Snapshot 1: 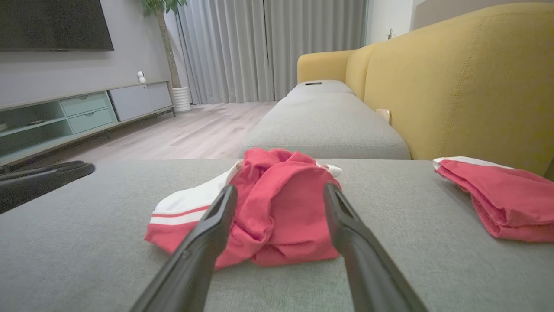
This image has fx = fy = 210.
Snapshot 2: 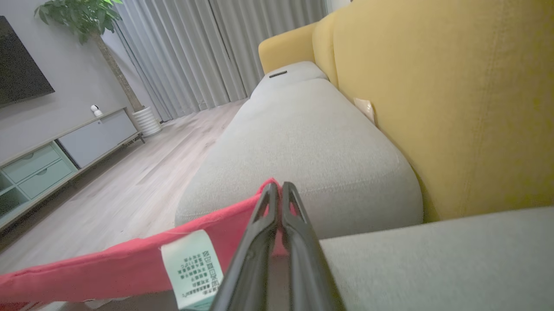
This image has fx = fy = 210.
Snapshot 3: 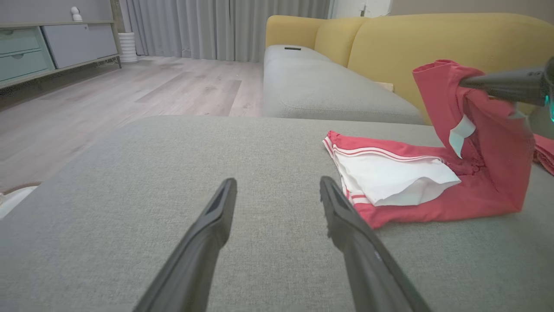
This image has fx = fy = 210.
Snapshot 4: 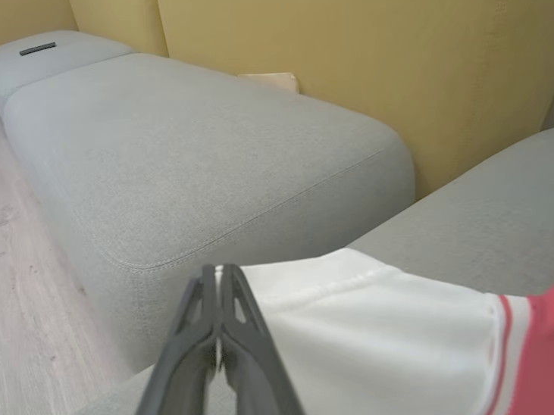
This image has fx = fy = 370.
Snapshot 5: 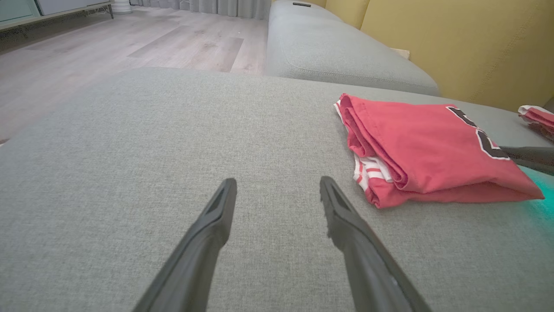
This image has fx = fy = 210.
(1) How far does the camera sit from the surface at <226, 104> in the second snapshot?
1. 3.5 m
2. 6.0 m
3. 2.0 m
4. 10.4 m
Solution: 1
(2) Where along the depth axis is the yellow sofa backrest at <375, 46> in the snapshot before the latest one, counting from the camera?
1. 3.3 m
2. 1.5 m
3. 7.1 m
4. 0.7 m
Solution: 4
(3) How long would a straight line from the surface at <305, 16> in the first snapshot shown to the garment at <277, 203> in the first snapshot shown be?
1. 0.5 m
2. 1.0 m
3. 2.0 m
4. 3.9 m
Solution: 4
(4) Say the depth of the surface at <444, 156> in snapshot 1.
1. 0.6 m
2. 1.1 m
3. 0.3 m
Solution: 1
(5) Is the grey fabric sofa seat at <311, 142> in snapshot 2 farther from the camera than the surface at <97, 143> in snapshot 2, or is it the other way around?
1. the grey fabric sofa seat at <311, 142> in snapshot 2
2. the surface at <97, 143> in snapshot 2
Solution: 2
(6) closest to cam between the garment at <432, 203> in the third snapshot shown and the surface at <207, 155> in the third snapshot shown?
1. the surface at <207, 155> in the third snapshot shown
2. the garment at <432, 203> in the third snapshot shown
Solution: 2
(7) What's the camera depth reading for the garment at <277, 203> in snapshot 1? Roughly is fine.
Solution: 0.2 m
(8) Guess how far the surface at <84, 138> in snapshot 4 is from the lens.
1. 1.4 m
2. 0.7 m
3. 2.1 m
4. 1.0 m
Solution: 2
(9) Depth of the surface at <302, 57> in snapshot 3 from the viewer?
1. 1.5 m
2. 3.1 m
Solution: 1
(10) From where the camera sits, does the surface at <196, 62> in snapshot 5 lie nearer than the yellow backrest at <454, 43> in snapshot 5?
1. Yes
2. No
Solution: 2
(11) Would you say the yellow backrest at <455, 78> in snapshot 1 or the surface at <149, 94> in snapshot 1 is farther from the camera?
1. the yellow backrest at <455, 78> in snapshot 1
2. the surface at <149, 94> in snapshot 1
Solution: 2
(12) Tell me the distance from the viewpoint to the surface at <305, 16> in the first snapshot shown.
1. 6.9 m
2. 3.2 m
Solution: 2
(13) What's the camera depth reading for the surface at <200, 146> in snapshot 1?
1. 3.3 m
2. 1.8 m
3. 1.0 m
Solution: 2
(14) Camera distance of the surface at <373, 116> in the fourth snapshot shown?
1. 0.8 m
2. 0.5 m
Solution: 1
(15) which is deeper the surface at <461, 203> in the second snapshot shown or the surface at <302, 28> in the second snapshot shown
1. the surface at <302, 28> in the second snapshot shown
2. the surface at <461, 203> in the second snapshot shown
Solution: 1
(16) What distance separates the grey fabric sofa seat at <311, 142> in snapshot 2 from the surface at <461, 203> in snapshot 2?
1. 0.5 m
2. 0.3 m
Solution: 2
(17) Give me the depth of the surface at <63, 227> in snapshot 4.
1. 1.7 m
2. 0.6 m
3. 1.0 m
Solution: 2
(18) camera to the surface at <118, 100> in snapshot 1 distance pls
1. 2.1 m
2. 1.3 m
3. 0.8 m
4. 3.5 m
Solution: 1
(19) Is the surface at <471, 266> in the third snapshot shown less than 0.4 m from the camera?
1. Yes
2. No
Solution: 1
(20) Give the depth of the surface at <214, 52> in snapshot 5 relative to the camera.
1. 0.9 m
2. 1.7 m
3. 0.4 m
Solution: 2
